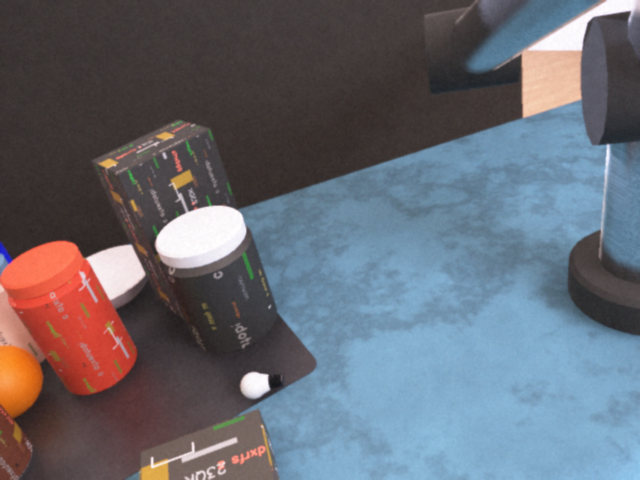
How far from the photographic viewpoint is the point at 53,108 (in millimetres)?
814

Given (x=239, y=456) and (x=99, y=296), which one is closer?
(x=239, y=456)

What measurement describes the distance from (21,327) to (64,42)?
44.4cm

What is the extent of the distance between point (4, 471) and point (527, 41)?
535mm

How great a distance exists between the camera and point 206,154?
524mm

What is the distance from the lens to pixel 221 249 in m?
0.454

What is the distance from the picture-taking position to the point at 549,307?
0.473 m

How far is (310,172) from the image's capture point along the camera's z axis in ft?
3.194

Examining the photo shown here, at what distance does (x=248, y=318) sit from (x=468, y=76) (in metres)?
0.340

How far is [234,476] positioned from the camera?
367 mm

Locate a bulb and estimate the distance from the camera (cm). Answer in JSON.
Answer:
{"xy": [260, 384], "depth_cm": 44.7}

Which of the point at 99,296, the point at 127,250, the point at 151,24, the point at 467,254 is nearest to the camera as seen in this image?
the point at 99,296

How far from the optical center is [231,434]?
0.396 meters

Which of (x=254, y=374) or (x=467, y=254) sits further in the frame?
(x=467, y=254)

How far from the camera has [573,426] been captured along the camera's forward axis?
0.377 metres

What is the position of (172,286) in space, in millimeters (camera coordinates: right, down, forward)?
(-127, 40, 475)

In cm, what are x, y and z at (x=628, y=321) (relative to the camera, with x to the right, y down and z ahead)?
(23.5, 6.2, 42.1)

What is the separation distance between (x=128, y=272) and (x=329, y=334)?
0.927ft
